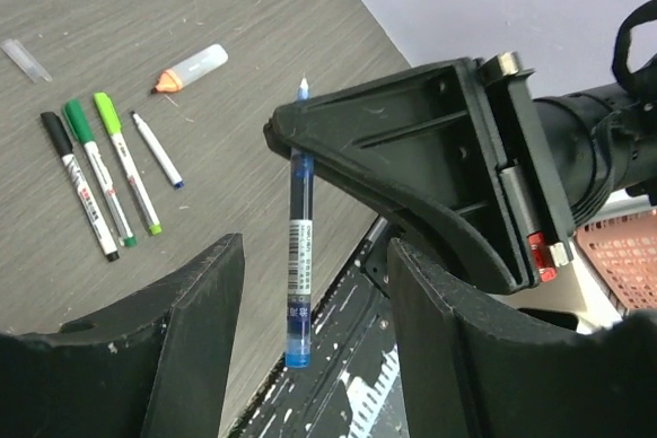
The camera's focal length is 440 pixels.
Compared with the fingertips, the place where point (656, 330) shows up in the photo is lower.
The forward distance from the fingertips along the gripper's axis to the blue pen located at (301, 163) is 4.5 centimeters.
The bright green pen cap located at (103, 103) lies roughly 34.2 centimeters from the fingertips.
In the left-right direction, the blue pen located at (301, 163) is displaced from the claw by 0.6 centimeters to the left.
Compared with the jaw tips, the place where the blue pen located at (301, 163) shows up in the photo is higher.
